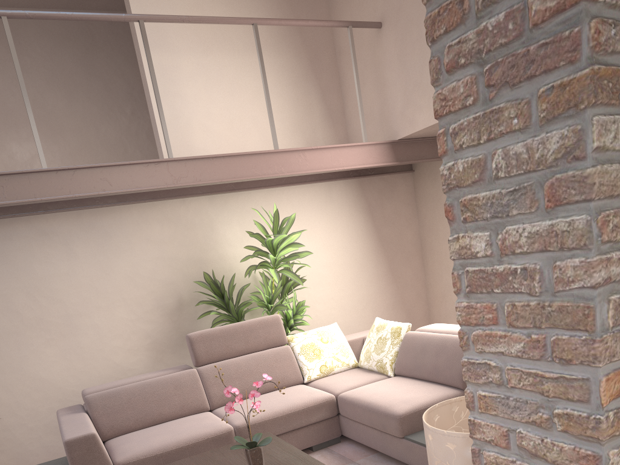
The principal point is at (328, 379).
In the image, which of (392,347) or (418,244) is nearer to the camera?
(392,347)

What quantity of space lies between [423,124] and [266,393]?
262cm

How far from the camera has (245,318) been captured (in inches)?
208

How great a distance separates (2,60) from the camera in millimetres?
5603

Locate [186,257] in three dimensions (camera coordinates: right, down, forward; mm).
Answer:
(-1284, -1096, 4950)

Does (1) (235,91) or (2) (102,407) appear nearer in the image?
(2) (102,407)

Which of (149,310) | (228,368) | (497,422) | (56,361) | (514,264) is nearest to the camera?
(514,264)

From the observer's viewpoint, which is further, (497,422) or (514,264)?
(497,422)

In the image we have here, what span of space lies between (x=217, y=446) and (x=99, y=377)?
1759mm

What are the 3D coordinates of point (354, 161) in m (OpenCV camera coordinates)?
(0.23, -1.91, 4.83)

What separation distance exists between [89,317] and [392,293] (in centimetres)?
309

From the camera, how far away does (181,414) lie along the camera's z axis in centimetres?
399

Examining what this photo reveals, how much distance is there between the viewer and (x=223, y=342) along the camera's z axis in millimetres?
4262

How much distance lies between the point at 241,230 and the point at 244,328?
4.24 feet

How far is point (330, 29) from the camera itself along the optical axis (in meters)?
5.41

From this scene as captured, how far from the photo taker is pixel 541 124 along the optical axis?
1018 millimetres

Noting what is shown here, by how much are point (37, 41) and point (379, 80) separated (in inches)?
144

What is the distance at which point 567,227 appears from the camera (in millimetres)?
1025

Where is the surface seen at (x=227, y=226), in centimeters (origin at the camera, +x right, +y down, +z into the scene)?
(-94, -141, 509)

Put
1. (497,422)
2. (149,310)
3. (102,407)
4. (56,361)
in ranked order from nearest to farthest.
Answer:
(497,422), (102,407), (56,361), (149,310)

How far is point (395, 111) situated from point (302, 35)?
51.1 inches

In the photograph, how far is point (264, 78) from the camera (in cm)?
436

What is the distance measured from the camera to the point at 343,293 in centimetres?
576
